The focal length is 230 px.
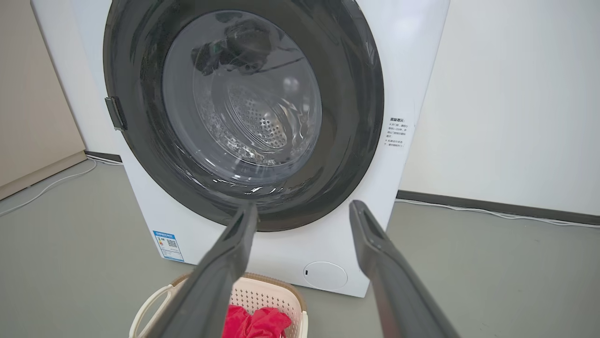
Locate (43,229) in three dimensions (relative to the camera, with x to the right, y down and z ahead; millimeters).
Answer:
(-946, 218, 805)

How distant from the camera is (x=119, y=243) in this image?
2.498ft

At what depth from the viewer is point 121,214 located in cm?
87.0

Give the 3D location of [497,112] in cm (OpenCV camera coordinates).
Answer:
(62.7, -18.1, 70.9)

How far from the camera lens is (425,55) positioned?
29.0 centimetres

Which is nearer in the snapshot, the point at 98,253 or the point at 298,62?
the point at 298,62

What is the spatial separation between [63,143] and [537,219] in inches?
84.06

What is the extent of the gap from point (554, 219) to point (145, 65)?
53.77 inches

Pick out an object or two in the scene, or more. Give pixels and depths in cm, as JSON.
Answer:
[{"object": "basket", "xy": [266, 293], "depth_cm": 51.5}]

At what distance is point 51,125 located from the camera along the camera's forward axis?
1.040 metres

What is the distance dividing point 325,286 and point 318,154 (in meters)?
0.417

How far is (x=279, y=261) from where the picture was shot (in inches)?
24.65

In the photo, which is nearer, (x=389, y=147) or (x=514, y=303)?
(x=389, y=147)

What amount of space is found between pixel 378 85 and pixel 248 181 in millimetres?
310

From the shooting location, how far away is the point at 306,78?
36.5cm

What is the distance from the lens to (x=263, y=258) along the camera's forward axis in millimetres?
635

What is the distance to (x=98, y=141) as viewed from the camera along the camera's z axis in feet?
3.949

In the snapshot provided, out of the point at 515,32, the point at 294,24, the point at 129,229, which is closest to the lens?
the point at 294,24
